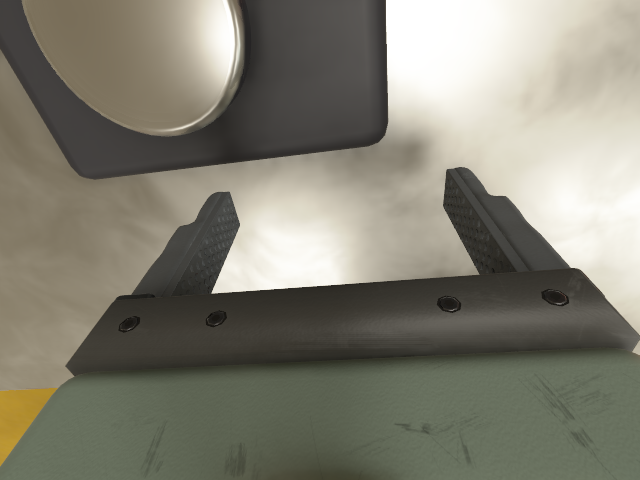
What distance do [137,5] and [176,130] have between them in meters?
0.04

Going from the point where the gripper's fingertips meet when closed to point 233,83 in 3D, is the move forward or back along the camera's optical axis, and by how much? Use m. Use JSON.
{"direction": "back", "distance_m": 0.055}

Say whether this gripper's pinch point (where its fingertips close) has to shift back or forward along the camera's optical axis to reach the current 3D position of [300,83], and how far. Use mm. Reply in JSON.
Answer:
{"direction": "back", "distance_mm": 25}

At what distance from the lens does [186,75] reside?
0.348 feet

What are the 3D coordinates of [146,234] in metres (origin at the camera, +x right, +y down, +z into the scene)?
(-0.119, -0.004, 0.229)

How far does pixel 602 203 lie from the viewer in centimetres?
20.4

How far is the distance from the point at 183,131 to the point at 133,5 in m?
0.04

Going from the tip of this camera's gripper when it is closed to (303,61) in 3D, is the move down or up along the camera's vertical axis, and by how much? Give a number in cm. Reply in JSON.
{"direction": "up", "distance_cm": 5.1}

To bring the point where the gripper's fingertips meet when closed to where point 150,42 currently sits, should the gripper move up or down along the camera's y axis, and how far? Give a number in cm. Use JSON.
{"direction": "up", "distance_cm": 4.0}

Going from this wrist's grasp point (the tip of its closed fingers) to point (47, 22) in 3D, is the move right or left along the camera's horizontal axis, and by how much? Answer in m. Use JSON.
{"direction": "left", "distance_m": 0.089}

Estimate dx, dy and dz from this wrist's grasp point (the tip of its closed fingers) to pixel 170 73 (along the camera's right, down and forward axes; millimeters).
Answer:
(-55, -33, -56)

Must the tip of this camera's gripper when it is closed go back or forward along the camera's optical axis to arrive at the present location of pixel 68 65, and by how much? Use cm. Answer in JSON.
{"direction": "back", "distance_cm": 5.7}

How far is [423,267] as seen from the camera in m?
0.24

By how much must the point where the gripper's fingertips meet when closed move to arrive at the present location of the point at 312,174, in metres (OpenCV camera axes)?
(-0.013, -0.019, 0.037)

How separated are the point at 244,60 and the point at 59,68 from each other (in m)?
0.06

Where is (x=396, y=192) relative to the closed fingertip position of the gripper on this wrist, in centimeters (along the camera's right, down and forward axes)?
(3.9, -0.9, 4.2)

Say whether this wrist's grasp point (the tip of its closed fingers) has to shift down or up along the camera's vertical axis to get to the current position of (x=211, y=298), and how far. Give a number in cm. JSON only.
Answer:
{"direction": "down", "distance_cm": 3.4}

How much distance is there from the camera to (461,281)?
74 millimetres

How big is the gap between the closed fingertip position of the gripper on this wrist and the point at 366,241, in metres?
0.07

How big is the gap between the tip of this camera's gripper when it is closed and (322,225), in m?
0.06
